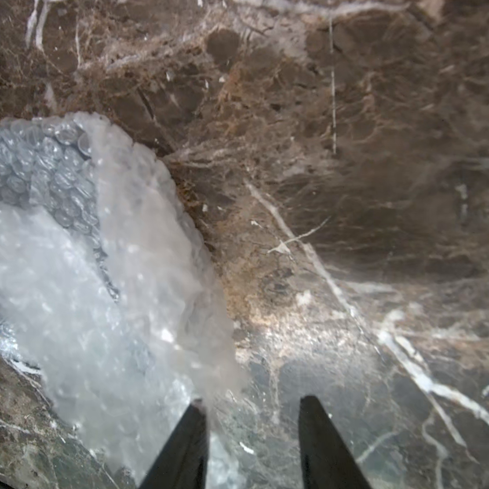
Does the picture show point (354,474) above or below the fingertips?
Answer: below
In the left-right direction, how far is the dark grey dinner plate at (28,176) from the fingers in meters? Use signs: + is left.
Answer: +0.107
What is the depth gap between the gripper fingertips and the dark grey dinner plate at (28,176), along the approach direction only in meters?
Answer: 0.074
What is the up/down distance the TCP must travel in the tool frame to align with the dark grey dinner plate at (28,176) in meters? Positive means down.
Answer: -0.053
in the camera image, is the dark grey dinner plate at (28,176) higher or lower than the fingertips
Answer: higher
